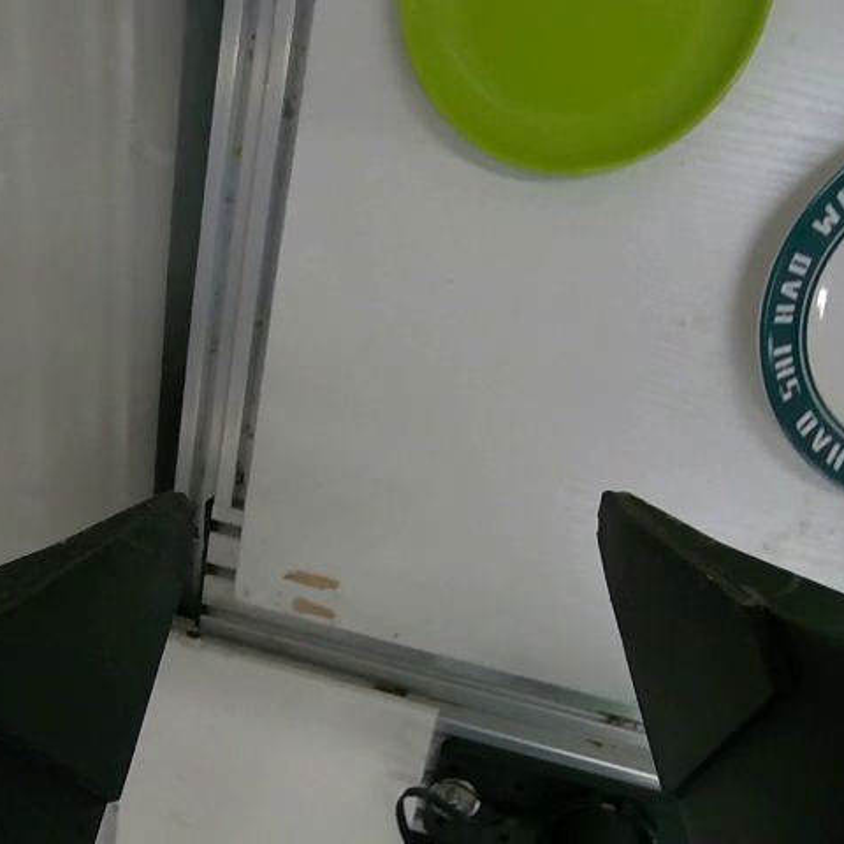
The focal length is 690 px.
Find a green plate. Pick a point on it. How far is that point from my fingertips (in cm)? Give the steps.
Where the fingertips would meet: pixel (389, 507), depth ≈ 14.9 cm
Green plate: pixel (561, 87), depth ≈ 30.0 cm
Forward = object depth − fingertip depth = 30.0 − 14.9 = 15.1 cm
Right of the fingertips ≈ 7.0 cm
Down from the fingertips ≈ -16.8 cm
Distance = √(forward² + right² + down²) = √(15.1² + 7.0² + (-16.8)²) = 23.6 cm
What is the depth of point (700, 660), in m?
0.097
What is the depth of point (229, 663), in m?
0.414
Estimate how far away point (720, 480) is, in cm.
33.8
